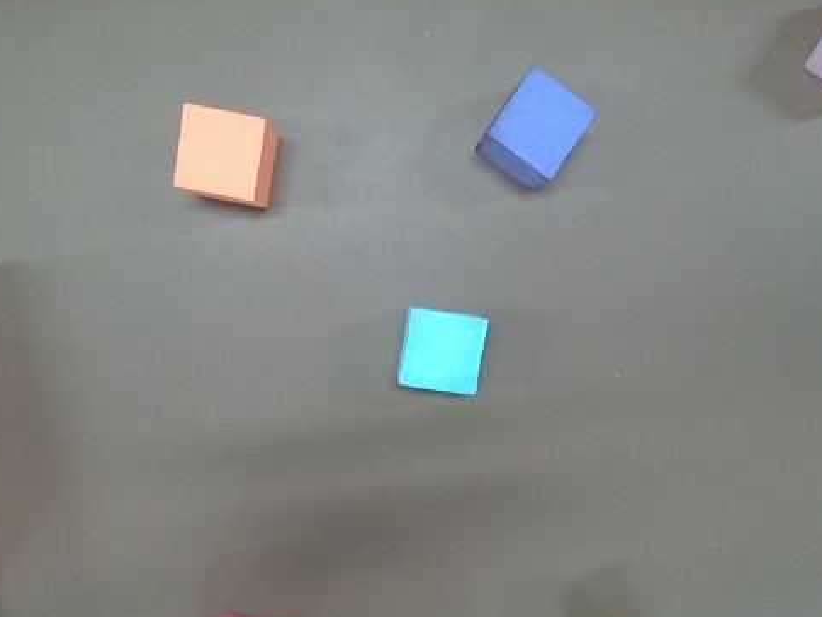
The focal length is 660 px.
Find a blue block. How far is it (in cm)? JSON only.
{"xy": [542, 119], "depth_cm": 47.6}
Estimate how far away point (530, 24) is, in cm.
52.2
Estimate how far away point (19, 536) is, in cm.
59.1
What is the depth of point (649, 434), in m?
0.585
